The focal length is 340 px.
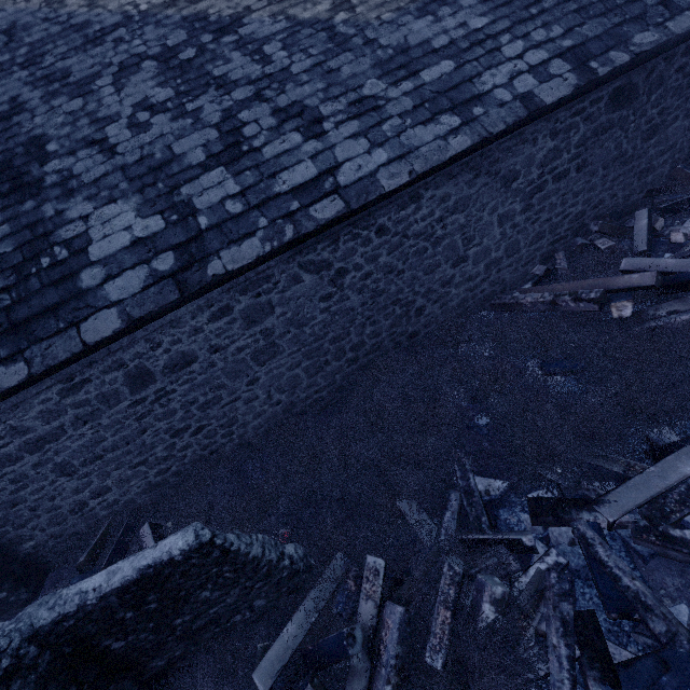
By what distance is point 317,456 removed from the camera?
4.90 metres

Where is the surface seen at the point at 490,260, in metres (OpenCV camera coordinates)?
(2.47, -1.44, 5.87)

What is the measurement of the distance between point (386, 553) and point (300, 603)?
1000 millimetres

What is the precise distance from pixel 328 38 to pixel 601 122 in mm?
4465

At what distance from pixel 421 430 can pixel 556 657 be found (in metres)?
2.41

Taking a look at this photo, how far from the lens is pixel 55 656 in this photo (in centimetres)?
270

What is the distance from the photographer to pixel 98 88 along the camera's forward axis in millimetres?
4992

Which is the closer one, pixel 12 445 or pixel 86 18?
pixel 12 445

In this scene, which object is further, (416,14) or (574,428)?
(416,14)

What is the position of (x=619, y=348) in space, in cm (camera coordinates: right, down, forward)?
(345, 5, 434)

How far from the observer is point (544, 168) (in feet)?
18.0

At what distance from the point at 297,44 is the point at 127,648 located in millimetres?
7551

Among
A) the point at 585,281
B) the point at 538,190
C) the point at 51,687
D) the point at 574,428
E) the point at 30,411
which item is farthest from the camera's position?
the point at 538,190

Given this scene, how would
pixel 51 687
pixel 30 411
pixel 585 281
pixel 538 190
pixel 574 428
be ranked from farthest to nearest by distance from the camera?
pixel 538 190
pixel 585 281
pixel 30 411
pixel 574 428
pixel 51 687

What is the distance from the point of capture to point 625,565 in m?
2.84

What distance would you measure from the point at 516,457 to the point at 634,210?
5.93 meters

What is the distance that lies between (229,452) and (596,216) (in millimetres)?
7721

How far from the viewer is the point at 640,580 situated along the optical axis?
9.03 ft

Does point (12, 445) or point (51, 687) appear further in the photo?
point (12, 445)

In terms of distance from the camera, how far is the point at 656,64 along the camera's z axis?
541 centimetres

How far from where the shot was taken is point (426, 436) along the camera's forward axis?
14.3ft

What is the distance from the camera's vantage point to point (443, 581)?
10.1ft

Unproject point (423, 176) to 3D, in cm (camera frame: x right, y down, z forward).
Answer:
(105, -226, 463)
